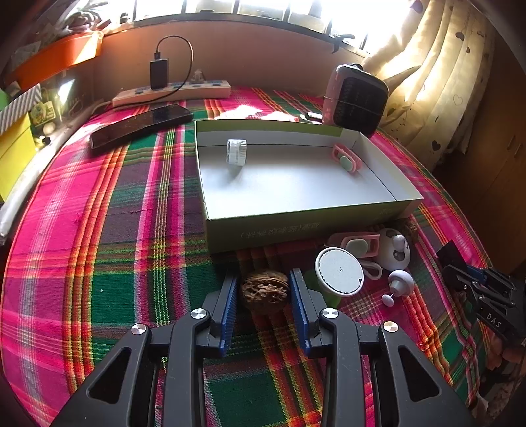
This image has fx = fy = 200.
Looking at the phone located at (141, 125) and the walnut located at (263, 291), the camera sits closer to the walnut.
A grasp on the walnut located at (263, 291) requires a jaw opening of about 0.026 m.
The camera is separated from the box located at (289, 191) by 0.193 m.
